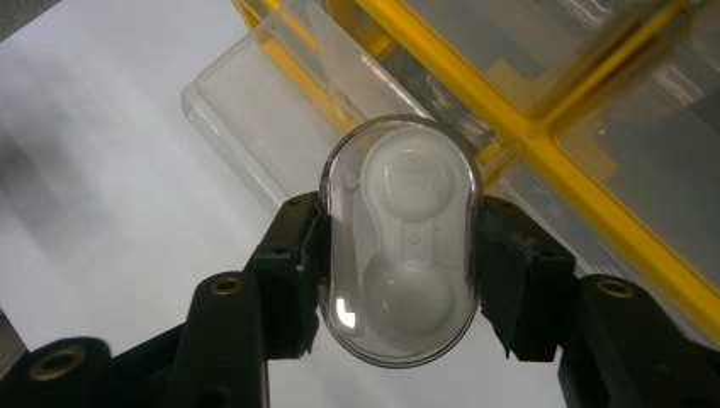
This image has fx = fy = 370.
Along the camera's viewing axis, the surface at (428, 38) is 6.0 in out.
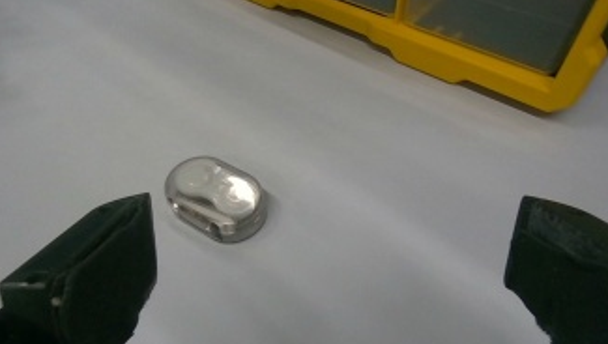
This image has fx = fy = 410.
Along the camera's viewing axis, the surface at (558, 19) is 9.8 in out.
